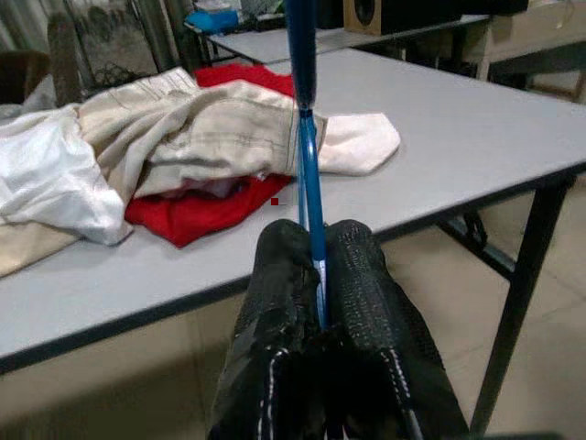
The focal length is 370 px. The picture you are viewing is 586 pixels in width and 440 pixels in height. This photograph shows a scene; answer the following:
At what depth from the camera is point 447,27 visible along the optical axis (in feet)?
3.329

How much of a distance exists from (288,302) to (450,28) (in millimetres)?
1182

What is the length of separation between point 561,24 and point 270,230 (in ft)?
4.577

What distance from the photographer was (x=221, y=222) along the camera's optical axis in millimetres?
317

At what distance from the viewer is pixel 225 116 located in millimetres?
339

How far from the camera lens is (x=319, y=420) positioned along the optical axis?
6.1cm

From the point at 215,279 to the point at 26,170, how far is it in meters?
0.213

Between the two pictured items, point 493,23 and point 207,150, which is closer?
point 207,150

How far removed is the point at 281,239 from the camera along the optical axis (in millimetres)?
82

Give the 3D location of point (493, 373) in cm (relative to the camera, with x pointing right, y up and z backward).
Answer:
(36.7, -29.0, -67.6)

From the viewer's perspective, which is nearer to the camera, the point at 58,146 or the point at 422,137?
the point at 58,146

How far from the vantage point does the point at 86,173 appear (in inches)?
12.46

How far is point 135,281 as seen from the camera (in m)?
0.279

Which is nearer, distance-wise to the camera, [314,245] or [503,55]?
[314,245]

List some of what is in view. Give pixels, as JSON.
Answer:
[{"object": "blue wire", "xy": [308, 156]}]

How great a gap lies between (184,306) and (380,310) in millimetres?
231

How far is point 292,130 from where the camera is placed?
1.131 ft

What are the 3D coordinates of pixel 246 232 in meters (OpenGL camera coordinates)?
(-0.040, -0.015, -0.316)
